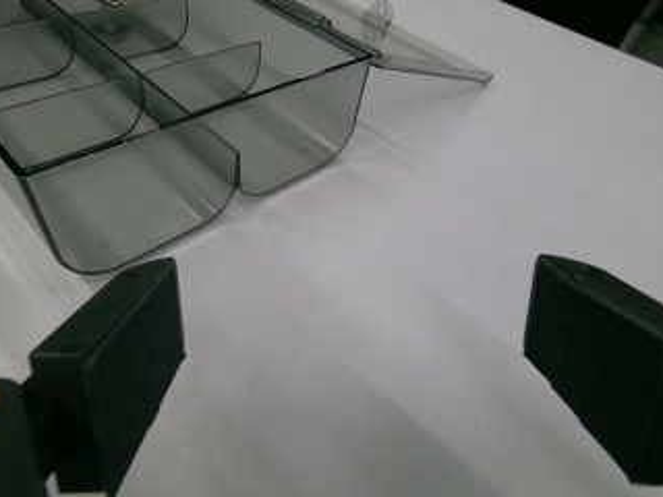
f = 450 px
| shallower of the box at (x=135, y=197) and the point at (x=402, y=187) | The box at (x=135, y=197) |
| the point at (x=332, y=444)/the point at (x=651, y=375) farther from lens | The point at (x=332, y=444) |
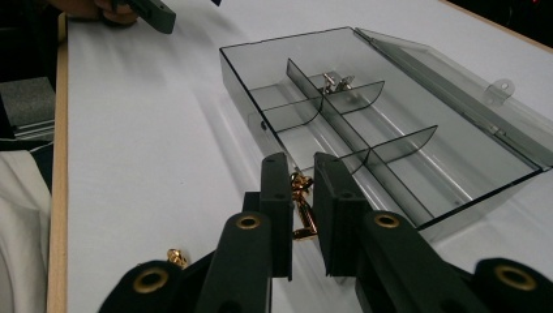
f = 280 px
| shallower of the point at (x=201, y=91) and the point at (x=266, y=144) | The point at (x=266, y=144) |
| the point at (x=441, y=21)/the point at (x=487, y=234) farther from lens | The point at (x=441, y=21) |
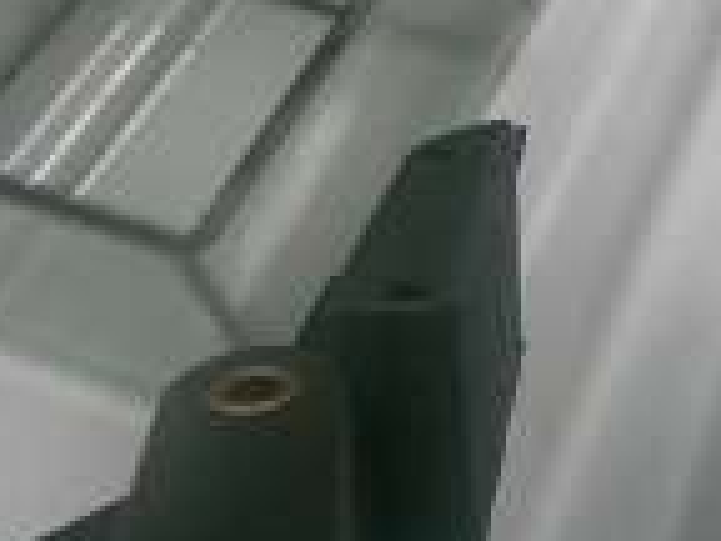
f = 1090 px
| shallower of the point at (x=77, y=82) and the point at (x=172, y=363) | The point at (x=172, y=363) |
| the point at (x=177, y=393)/the point at (x=623, y=257) farther from lens | The point at (x=623, y=257) |
